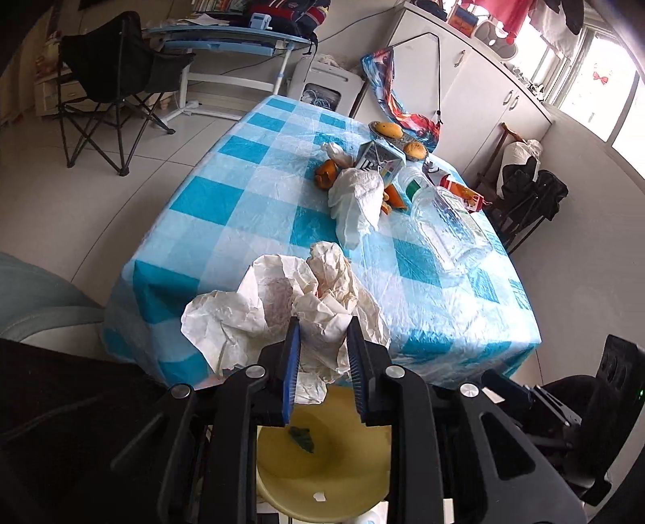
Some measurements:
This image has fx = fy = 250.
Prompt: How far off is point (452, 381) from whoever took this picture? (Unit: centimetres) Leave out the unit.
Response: 28.9

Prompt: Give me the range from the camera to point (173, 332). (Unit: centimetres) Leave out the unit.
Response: 17.9

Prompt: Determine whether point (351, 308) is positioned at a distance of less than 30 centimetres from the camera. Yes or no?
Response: Yes.

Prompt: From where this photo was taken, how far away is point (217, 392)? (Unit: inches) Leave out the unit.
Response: 2.8

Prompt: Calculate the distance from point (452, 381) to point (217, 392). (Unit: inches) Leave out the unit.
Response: 13.2

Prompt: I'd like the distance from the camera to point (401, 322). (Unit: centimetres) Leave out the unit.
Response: 18.9

